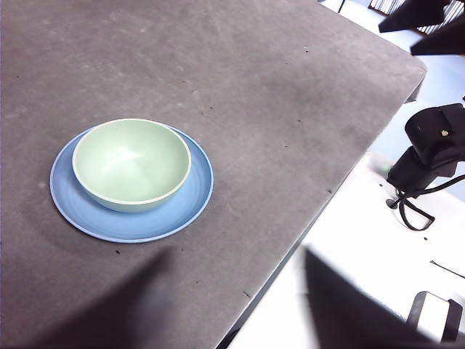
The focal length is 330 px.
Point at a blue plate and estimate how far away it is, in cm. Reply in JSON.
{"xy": [107, 225], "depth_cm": 39.9}
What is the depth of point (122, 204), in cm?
37.4
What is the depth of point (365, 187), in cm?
53.9
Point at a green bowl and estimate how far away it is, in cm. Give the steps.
Pixel: (131, 163)
Edge pixels: (96, 126), (168, 198)
Size in the image = sqrt((168 - 96)**2 + (198 - 126)**2) = 102 px
Actual size ~ 13.2 cm
Distance = focal length * actual size / size in the image = 330 * 13.2 / 102 = 42.7 cm
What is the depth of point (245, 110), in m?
0.597
